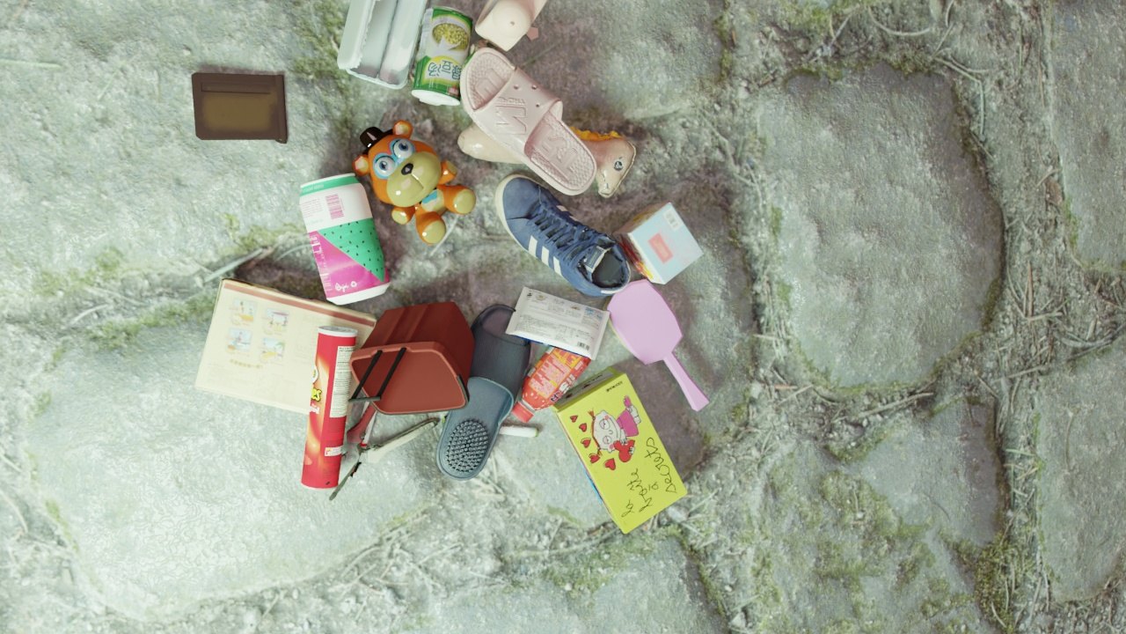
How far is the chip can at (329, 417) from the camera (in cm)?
108.2
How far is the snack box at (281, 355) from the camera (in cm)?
111.2
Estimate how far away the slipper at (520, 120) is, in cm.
108.9
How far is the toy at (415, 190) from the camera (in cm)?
111.4
